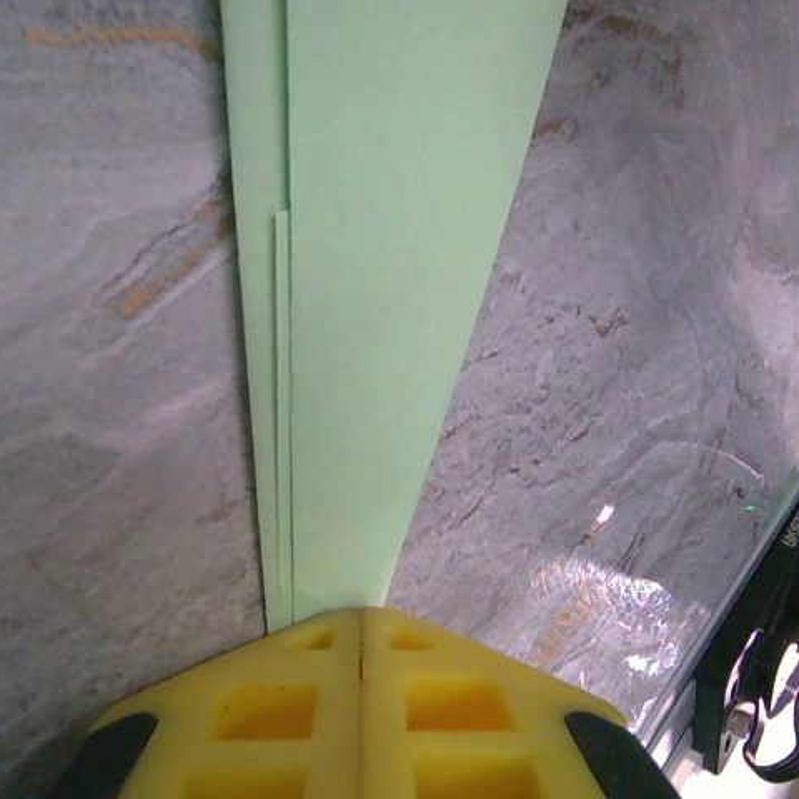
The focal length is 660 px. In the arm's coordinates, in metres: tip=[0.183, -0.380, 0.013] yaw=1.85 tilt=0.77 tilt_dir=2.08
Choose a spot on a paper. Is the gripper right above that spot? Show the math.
Paper: pixel (387, 248)
Going straight down, the gripper lands at: (347, 640)
Gap right in the picture: about 0.003 m
Gap up in the picture: about 0.055 m
Picture right, in the arm's axes = (cos(yaw), sin(yaw)) = (cos(1.85), sin(1.85)) = (-0.276, 0.961)
Picture up, in the arm's axes = (-sin(yaw), cos(yaw)) = (-0.961, -0.276)
Move = gap right * picture right + gap up * picture up = 0.003 * (-0.276, 0.961) + 0.055 * (-0.961, -0.276) = (-0.054, -0.012) m
New position = tip + move = (0.183, -0.380) + (-0.054, -0.012) = (0.129, -0.392) m
Distance to move = sqrt((-0.054)^2 + (-0.012)^2) = 0.055 m
Lined up (within 0.02 m)? 0.055 >= 0.02, so no
